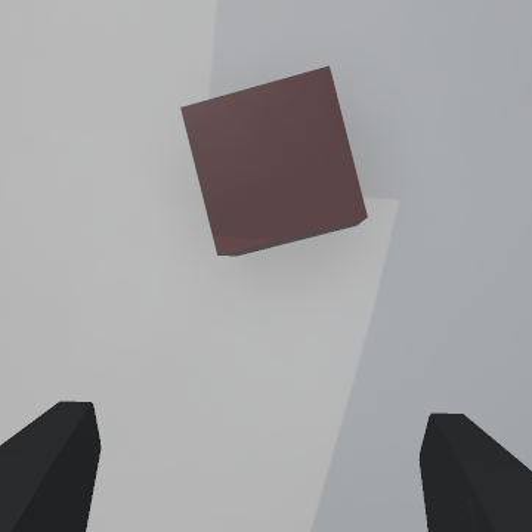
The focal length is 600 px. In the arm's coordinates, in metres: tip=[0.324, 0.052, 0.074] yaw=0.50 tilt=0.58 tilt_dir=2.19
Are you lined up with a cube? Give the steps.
Cube: pixel (274, 163)
Spot straight below the gripper: (291, 331)
Offset right in the image ≈ -0.006 m
Offset up in the image ≈ 0.070 m
Image right, in the arm's axes = (cos(yaw), sin(yaw)) = (cos(0.50), sin(0.50)) = (0.878, 0.479)
Image up, in the arm's axes = (-sin(yaw), cos(yaw)) = (-0.479, 0.878)
Move = offset right * image right + offset up * image up = -0.006 * (0.878, 0.479) + 0.070 * (-0.479, 0.878) = (-0.039, 0.059) m
Target = tip + move = (0.324, 0.052) + (-0.039, 0.059) = (0.285, 0.111) m
Distance to move = sqrt((-0.039)^2 + 0.059^2) = 0.071 m
Lined up (within 0.02 m)? 0.071 >= 0.02, so no
